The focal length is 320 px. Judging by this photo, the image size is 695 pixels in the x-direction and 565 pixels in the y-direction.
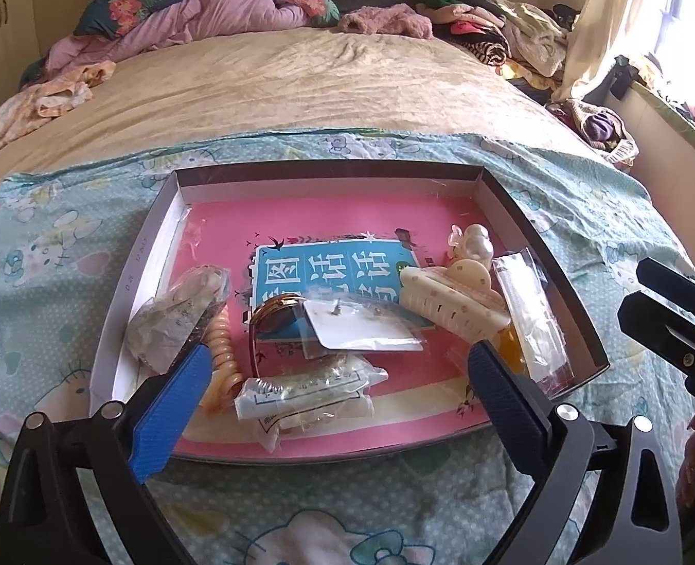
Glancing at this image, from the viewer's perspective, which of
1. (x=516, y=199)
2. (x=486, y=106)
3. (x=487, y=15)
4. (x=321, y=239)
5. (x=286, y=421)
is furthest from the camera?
(x=487, y=15)

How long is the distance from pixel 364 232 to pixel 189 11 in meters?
1.313

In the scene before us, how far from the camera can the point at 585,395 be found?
0.180 meters

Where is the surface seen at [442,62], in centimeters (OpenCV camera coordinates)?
(30.7, -68.2, 78.6)

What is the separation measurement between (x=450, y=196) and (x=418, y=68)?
586 mm

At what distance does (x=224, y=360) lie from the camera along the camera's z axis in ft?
0.523

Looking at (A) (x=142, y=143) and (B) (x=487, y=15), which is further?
(B) (x=487, y=15)

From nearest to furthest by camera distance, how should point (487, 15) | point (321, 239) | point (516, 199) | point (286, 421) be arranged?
point (286, 421) < point (321, 239) < point (516, 199) < point (487, 15)

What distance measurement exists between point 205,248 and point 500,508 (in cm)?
27.6

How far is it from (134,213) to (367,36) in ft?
3.798

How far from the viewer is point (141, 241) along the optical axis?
0.616ft

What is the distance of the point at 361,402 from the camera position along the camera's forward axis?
14.1cm

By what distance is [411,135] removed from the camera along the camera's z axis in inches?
14.81

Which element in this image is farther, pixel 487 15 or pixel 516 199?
pixel 487 15

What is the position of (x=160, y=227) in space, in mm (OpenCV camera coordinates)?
(-145, -40, 213)

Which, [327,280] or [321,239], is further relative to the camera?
[321,239]

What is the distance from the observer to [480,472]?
0.151 m

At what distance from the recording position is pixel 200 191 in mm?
254

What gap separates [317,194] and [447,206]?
0.125 meters

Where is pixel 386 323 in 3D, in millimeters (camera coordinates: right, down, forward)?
(22, 24, 179)

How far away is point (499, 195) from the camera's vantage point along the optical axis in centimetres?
26.6

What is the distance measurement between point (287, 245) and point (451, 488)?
7.95 inches

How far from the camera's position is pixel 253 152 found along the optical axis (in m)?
0.319
